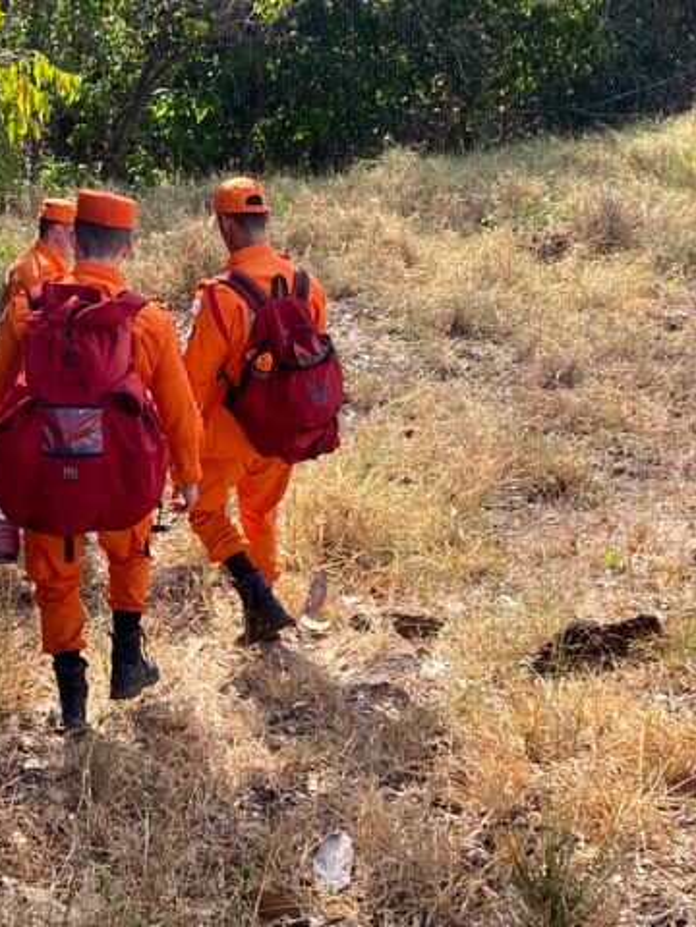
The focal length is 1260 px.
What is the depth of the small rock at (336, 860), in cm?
308.4
